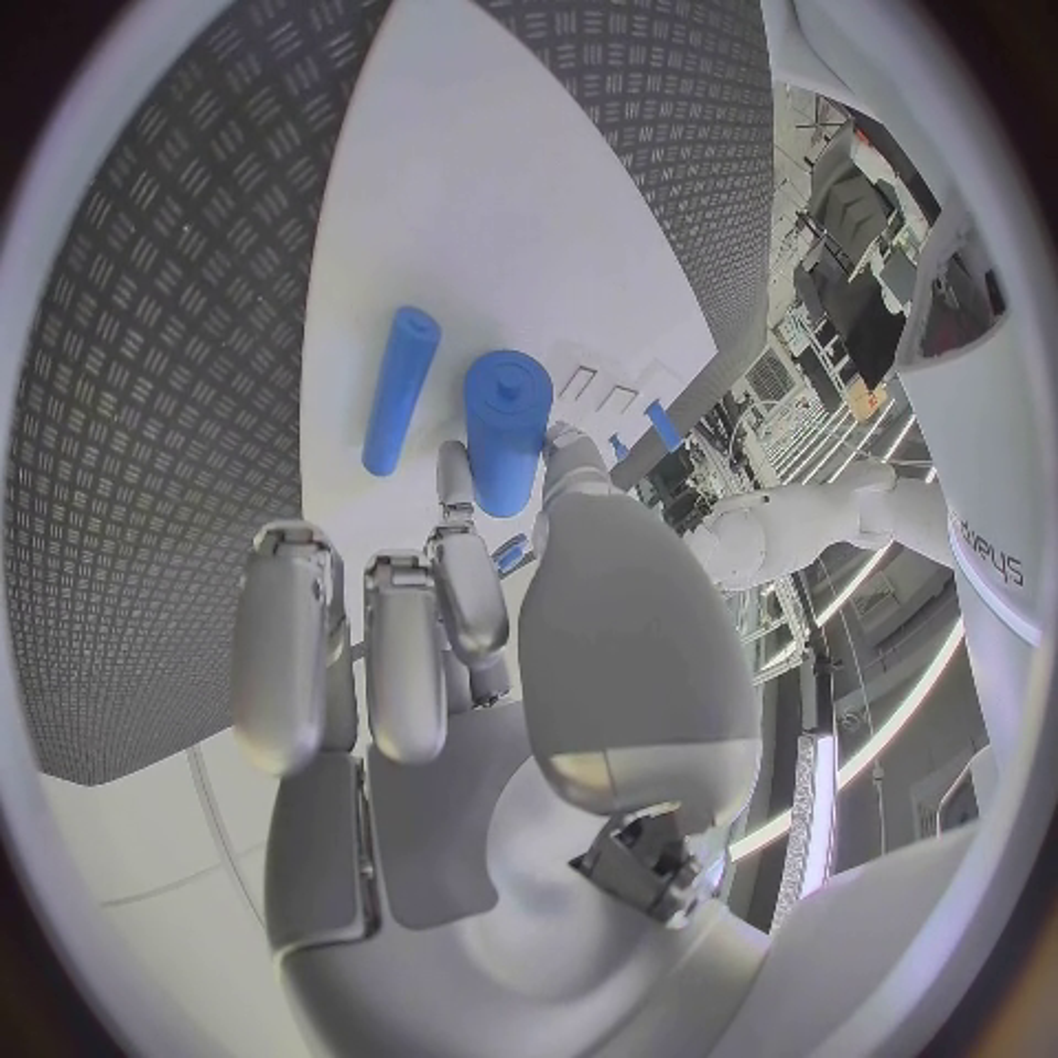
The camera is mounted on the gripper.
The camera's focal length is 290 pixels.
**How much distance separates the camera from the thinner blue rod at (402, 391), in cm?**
The depth is 8.0 centimeters.

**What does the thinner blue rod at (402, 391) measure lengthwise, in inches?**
My estimate is 1.9 inches.

